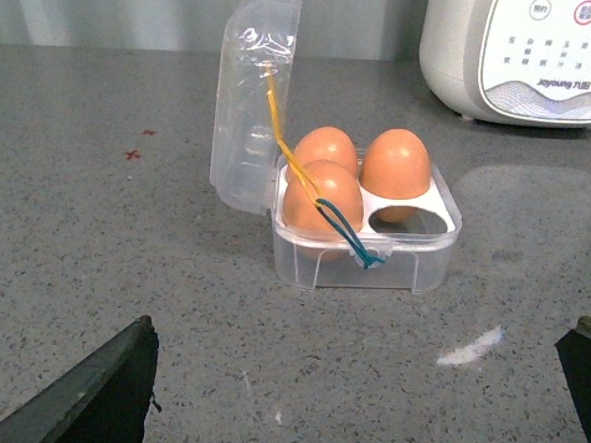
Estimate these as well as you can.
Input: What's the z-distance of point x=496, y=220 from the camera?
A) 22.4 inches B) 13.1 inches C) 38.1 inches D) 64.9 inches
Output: B) 13.1 inches
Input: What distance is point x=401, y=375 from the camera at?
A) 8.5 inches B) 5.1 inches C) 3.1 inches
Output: A) 8.5 inches
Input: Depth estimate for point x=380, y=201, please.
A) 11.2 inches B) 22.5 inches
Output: A) 11.2 inches
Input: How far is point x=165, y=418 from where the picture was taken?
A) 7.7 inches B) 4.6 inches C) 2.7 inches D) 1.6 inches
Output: A) 7.7 inches
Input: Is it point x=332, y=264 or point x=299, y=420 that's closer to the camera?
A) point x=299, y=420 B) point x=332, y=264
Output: A) point x=299, y=420
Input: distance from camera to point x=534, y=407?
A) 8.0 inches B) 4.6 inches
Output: A) 8.0 inches
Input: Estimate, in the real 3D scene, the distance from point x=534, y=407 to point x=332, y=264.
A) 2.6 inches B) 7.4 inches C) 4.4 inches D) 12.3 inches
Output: C) 4.4 inches
